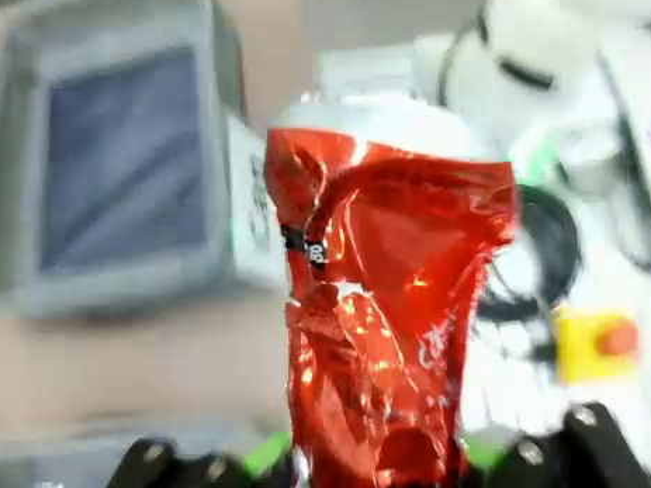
Depth to the red can at (380, 364), please. Answer in inches. A rough figure will do. Return JSON.
Answer:
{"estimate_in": 4}
How far into the scene is the point at (280, 170), counting from the camera in inches? A rough figure will do. Return JSON.
Answer:
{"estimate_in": 5}
Of the point at (76, 433) and the point at (310, 82), which is a longer way from the camera? Return JSON.
Answer:
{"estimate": "point at (310, 82)"}
Depth of the point at (131, 63) from the viewer in inches? A rough figure will do. Return JSON.
Answer:
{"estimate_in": 18}
Let me know the depth of the point at (371, 141). Answer in inches. A rough figure will do. Return JSON.
Answer:
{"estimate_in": 4}
In this picture, how far from the camera is the point at (255, 201) in inches? A rough figure will do. Return JSON.
Answer:
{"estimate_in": 15}
Distance from camera to the point at (279, 331): does it exceed 20 inches? Return JSON.
Answer:
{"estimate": false}
